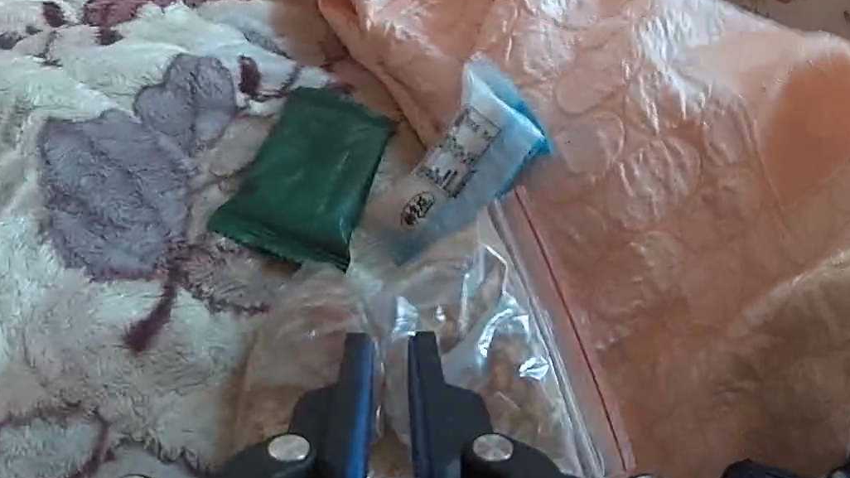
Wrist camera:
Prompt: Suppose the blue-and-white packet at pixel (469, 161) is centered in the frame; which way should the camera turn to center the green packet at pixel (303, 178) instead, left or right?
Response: left

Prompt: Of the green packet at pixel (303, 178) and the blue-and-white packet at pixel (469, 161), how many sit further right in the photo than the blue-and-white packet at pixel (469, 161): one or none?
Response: none

